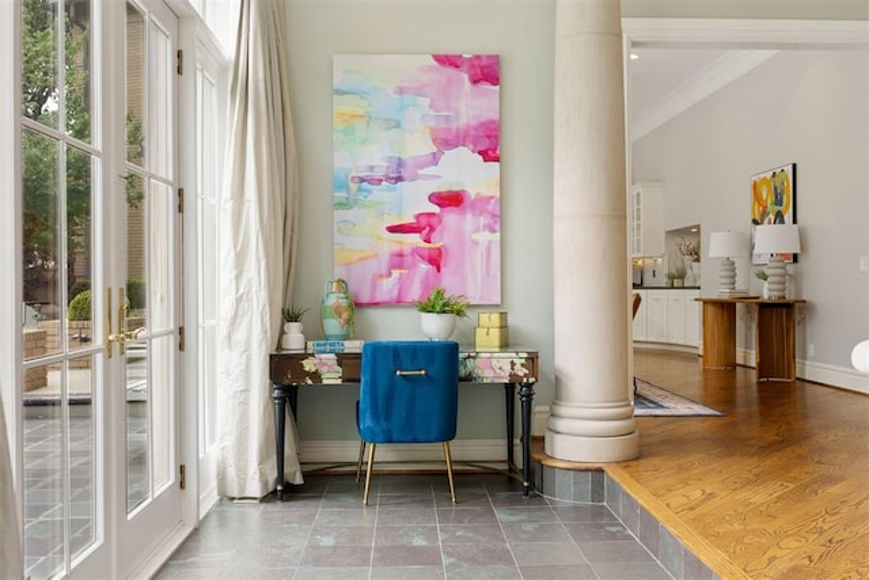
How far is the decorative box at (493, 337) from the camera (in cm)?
401.6
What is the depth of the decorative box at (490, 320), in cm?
402.0
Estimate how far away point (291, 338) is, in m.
3.900
